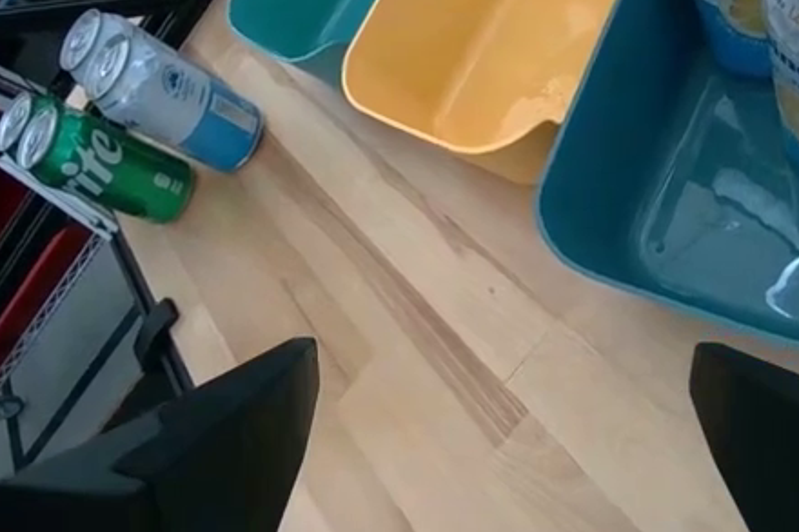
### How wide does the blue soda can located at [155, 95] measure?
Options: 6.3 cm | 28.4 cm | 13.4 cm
6.3 cm

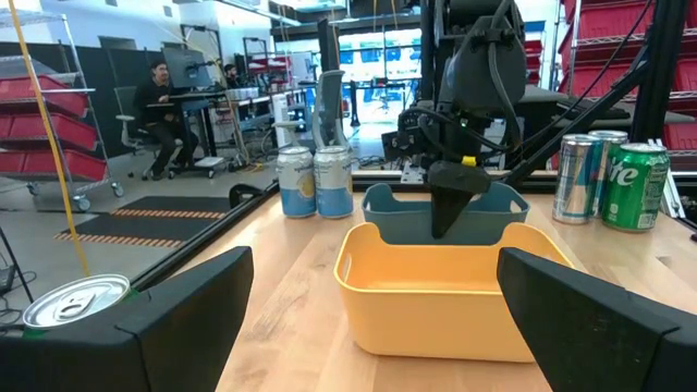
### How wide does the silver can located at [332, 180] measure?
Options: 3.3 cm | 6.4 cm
6.4 cm

